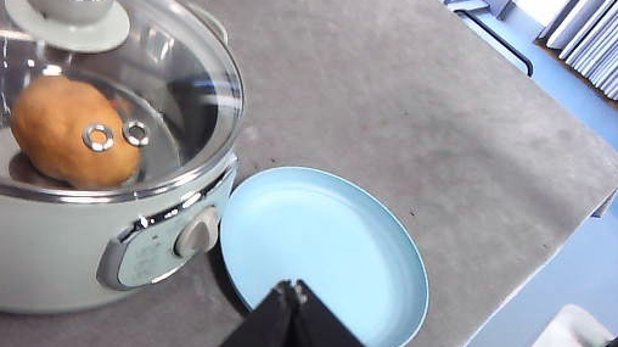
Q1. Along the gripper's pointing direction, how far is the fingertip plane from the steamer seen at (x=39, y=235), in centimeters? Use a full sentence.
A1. Depth-wise, along the approach, the steamer seen at (x=39, y=235) lies in front of the fingers by 15.7 cm.

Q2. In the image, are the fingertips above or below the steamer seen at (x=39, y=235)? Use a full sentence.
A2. In the image, the fingertips are below the steamer seen at (x=39, y=235).

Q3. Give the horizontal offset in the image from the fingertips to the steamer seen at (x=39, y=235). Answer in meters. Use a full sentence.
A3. To line the gripper up with the steamer seen at (x=39, y=235), it needs to move 0.136 m to the left.

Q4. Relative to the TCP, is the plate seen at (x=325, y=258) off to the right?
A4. yes

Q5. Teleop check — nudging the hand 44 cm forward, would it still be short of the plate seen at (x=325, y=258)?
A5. no

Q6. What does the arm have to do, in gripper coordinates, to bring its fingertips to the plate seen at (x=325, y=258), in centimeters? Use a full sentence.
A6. Using the gripper's own axes, the move from the fingertips to the plate seen at (x=325, y=258) is 3.1 cm to the right, 16.6 cm down and 33.4 cm forward.

